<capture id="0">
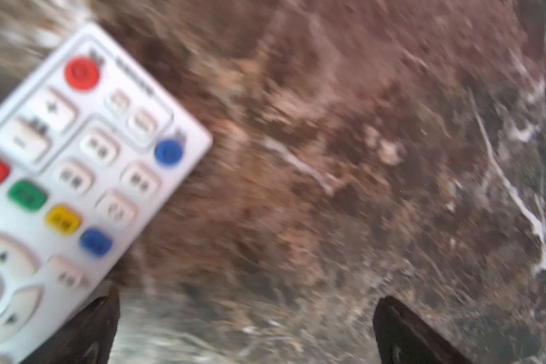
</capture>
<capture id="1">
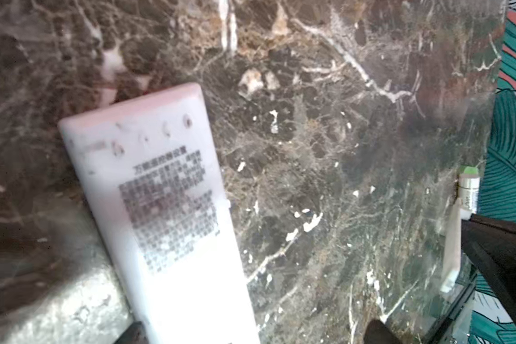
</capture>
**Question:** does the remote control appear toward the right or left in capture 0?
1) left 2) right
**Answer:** 1

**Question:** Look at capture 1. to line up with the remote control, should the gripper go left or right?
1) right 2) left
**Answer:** 2

